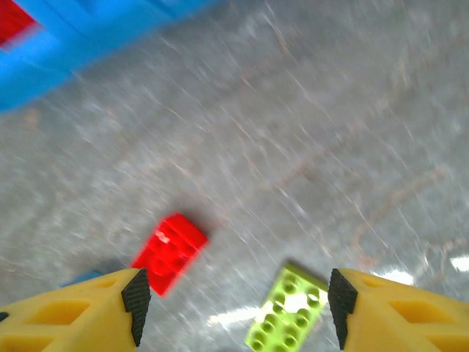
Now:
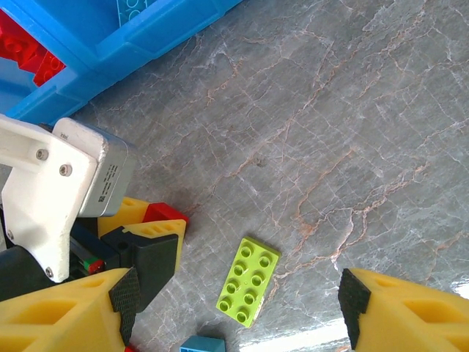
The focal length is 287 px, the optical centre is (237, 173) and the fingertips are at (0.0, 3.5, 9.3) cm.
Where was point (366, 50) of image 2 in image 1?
out of view
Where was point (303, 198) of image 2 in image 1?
[364, 224]
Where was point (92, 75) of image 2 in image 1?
[81, 41]
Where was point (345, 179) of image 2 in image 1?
[423, 205]
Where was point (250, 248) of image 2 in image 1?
[293, 282]
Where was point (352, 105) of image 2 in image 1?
[447, 111]
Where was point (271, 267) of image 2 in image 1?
[319, 307]
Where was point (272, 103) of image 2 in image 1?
[333, 98]
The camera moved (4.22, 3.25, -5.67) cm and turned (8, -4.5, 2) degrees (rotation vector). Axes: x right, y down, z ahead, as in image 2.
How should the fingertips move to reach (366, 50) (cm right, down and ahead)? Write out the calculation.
Same point in image 1: out of view, so can't triangulate
Depth by eye ≈ 20.3 cm
Right of the camera = (x - centre x) · depth / focal length = (366 - 237) · 20.3 / 287 = 9.1 cm
Down from the camera = (y - centre y) · depth / focal length = (50 - 173) · 20.3 / 287 = -8.7 cm
From the fingertips = (right, down, depth) - fingertips = (9.1, -8.7, 20.3) - (0.0, 3.5, 9.3) = (9.1, -12.2, 11.0) cm
Between the fingers? no
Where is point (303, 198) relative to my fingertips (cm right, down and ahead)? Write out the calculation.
Same point in image 1: (364, 224)
Lens distortion: small
With the camera's turn undone = (364, 224) rotated by (-8, 4.5, -2) degrees = (400, 264)
Disparity in x = 400 - 303 = 97 px
Pixels from centre = 400 - 237 = 163 px
Depth = (focal length · move right - pixels from centre · move ahead) / disparity = (287 · 4.22 - 163 · (-5.67)) / 97 = (1211.14 - (-924.21)) / 97 = 2135.35 / 97 = 22.0 cm
Right of the camera = (x - centre x) · depth / focal length = (303 - 237) · 22.0 / 287 = 5.1 cm
Down from the camera = (y - centre y) · depth / focal length = (198 - 173) · 22.0 / 287 = 1.9 cm
From the fingertips = (right, down, depth) - fingertips = (5.1, 1.9, 22.0) - (0.0, 3.5, 9.3) = (5.1, -1.6, 12.7) cm
Between the fingers? no
